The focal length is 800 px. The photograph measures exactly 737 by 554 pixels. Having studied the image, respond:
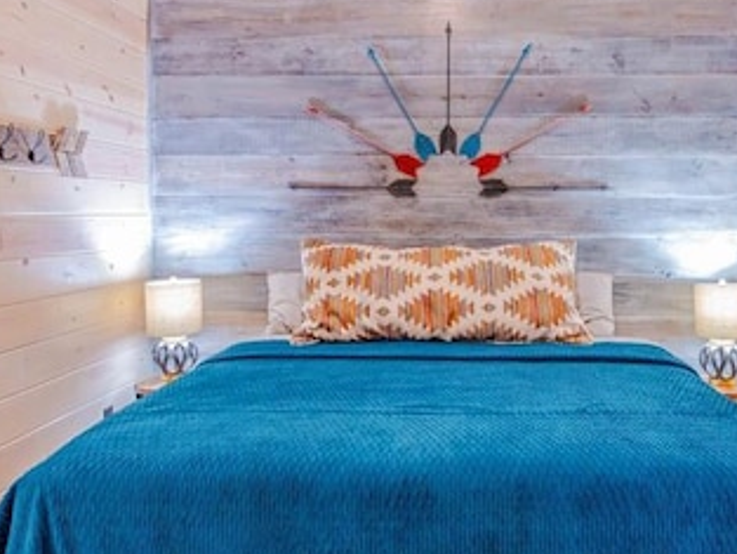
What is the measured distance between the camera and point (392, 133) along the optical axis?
339 centimetres

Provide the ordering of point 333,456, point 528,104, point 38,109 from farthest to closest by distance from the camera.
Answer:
point 528,104, point 38,109, point 333,456

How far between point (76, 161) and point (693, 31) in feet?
8.16

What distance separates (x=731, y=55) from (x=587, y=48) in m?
0.61

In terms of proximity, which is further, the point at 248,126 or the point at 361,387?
the point at 248,126

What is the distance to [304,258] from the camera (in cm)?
312

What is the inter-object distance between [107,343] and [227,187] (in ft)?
2.64

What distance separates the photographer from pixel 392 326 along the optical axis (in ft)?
9.55

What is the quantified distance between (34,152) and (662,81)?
2.41 meters

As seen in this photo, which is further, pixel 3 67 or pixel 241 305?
pixel 241 305

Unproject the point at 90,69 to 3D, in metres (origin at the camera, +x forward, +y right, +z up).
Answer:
(3.05, -1.02, 0.77)

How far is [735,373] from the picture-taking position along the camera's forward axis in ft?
10.1

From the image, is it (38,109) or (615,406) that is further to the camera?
(38,109)

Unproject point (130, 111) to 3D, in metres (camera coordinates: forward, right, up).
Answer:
(3.37, -0.96, 0.68)

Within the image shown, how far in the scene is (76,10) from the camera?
2.94 metres

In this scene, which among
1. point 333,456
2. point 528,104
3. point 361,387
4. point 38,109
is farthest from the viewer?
point 528,104

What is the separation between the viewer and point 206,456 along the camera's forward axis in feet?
5.70

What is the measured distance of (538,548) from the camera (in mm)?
1567

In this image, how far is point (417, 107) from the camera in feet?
11.1

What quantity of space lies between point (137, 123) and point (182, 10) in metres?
0.53

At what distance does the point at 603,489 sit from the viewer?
156 centimetres

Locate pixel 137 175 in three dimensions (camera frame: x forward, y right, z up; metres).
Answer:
(3.46, -0.95, 0.43)

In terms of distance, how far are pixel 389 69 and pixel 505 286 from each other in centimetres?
112
